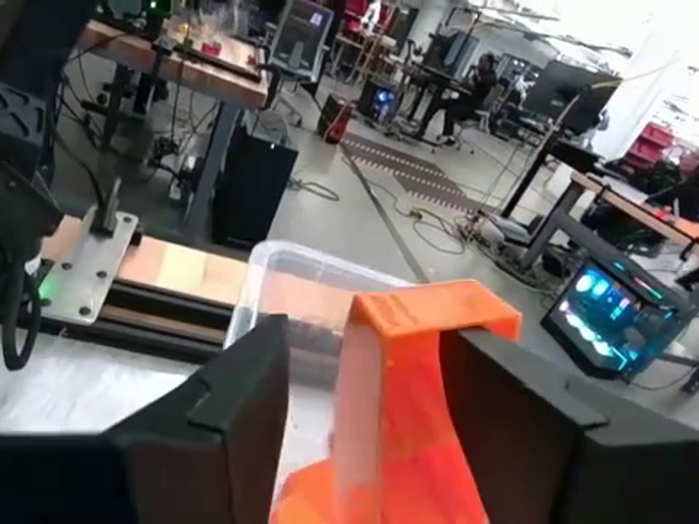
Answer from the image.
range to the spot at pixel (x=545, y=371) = 7.8 centimetres
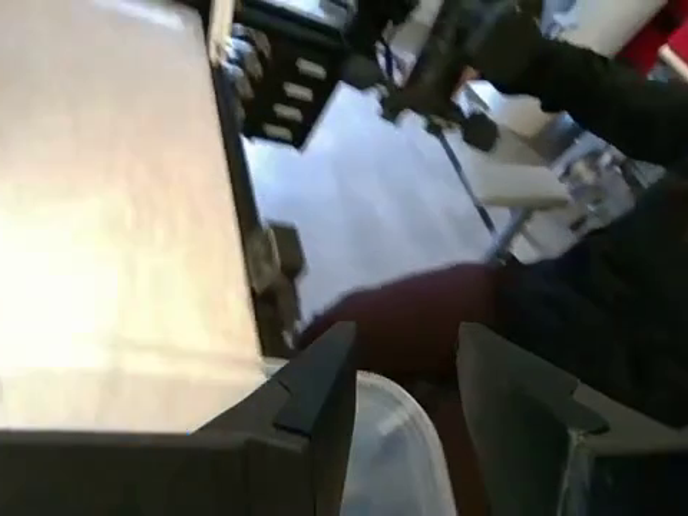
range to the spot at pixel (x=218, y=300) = 37.3 centimetres
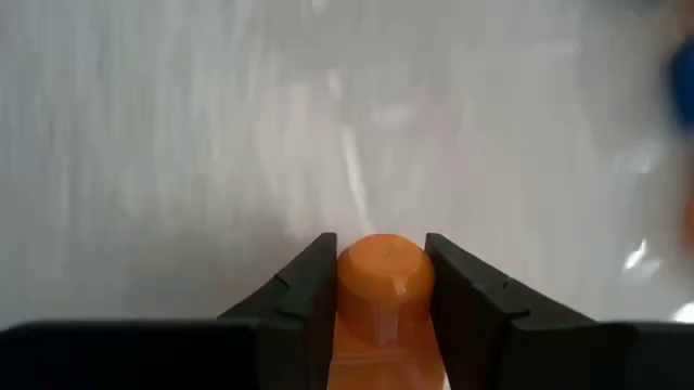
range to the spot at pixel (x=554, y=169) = 19.2 centimetres
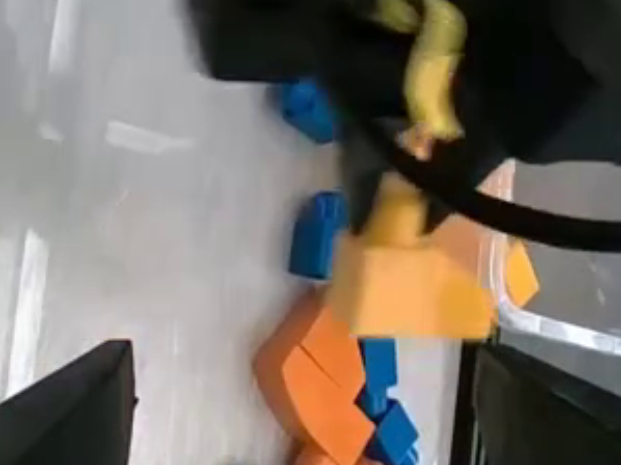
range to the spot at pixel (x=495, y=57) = 19.2 centimetres
